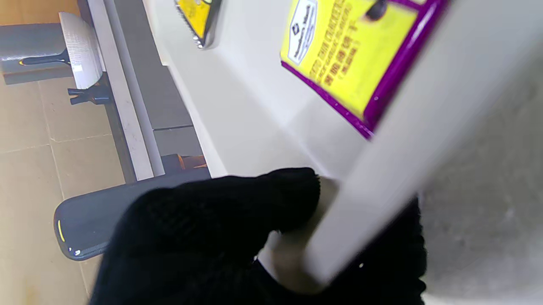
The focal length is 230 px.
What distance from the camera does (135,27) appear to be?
43.3 centimetres

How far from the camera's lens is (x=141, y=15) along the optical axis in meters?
0.445

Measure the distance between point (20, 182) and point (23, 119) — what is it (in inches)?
3.55

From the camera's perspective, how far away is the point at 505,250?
0.231 feet

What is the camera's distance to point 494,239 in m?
0.072

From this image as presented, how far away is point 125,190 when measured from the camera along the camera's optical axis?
1.152 ft

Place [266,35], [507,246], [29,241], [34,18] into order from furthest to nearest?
[34,18], [29,241], [266,35], [507,246]

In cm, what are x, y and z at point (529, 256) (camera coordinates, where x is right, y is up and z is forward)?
(7.8, -2.9, 6.6)

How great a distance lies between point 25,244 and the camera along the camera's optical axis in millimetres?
286

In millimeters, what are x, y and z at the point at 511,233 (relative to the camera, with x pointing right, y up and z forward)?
(75, -23, 68)

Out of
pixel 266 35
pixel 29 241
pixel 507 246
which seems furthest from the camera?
pixel 29 241

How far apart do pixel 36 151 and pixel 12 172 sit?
0.036 metres

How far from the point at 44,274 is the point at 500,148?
1.421ft

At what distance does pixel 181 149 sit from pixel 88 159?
0.135 metres

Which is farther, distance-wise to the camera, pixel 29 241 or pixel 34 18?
pixel 34 18

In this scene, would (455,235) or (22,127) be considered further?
(22,127)

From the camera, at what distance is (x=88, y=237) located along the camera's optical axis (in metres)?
0.316

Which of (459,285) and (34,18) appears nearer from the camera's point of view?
(459,285)

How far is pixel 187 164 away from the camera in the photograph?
40.9 centimetres

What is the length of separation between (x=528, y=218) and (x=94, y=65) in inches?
19.79

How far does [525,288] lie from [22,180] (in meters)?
0.462

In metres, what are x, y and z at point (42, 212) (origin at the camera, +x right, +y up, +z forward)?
(-0.290, -0.074, 0.301)

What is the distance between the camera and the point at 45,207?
0.304 metres
